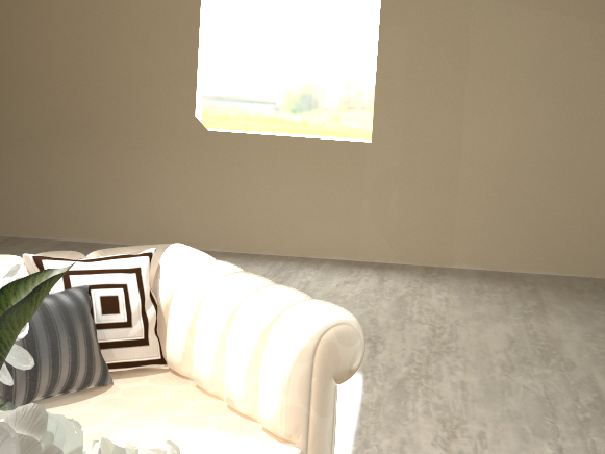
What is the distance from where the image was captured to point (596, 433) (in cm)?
251

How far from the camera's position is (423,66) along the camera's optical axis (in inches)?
177

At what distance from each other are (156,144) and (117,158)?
0.71 ft

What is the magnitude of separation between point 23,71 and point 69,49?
10.2 inches

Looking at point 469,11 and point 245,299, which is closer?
point 245,299

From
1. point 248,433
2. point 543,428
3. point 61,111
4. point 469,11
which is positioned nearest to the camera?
point 248,433

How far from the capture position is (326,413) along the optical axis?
150 cm

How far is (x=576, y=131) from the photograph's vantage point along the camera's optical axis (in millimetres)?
4473

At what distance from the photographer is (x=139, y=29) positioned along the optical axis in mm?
4636

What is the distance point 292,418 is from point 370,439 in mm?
985

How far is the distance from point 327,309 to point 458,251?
10.6 ft

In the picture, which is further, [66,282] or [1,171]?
[1,171]

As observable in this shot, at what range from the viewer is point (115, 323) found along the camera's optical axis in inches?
68.1

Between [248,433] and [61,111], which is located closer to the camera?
[248,433]

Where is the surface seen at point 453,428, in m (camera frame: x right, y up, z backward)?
(0.41, -0.54, -2.51)

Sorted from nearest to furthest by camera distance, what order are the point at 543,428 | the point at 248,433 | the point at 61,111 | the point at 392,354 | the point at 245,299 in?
the point at 248,433 → the point at 245,299 → the point at 543,428 → the point at 392,354 → the point at 61,111

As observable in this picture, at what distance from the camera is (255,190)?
470 centimetres

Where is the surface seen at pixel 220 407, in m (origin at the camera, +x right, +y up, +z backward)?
(-0.14, -0.31, -1.62)

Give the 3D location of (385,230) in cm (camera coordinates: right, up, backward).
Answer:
(42, -2, -466)

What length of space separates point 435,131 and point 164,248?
284 centimetres

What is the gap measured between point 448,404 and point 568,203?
2149 millimetres

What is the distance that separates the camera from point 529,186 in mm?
4544

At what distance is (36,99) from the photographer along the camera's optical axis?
4.74 meters
